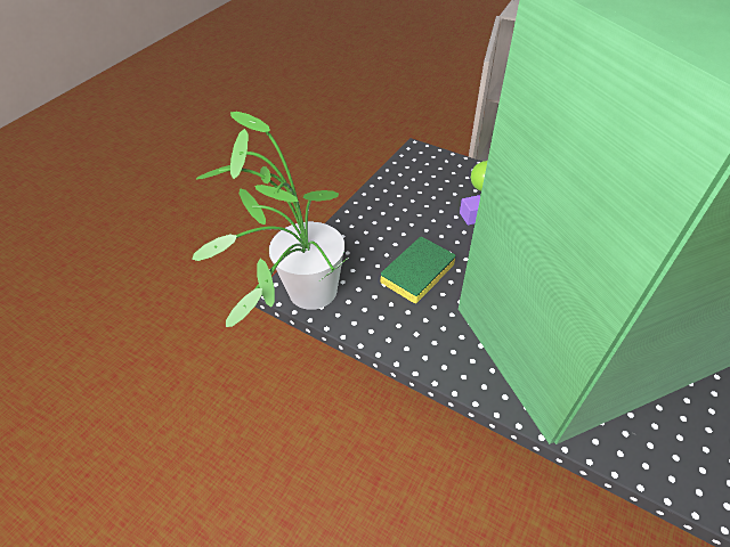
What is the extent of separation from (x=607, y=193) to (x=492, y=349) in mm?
338

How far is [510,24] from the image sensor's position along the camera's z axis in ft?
5.76

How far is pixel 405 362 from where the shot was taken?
70.6cm

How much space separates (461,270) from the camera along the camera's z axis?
2.706 feet

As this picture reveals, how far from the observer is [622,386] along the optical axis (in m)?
0.56

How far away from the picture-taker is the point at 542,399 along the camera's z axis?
606mm

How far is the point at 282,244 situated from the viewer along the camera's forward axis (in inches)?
28.77

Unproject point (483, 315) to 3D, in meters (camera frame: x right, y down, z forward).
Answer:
(0.165, 0.059, 0.694)

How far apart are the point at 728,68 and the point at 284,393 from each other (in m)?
1.52

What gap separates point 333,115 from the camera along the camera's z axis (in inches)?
111.35

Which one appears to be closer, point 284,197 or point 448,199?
point 284,197

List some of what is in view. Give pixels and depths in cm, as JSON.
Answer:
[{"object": "sponge", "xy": [418, 269], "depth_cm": 79.5}, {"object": "cube", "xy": [470, 209], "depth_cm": 87.5}]

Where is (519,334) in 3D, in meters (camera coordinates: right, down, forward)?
(0.191, 0.076, 0.613)

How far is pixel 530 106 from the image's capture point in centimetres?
46.9

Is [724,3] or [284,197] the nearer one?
[724,3]

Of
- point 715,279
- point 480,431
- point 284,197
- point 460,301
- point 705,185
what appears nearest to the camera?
point 705,185

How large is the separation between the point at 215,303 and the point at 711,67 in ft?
5.92

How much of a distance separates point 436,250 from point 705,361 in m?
0.40
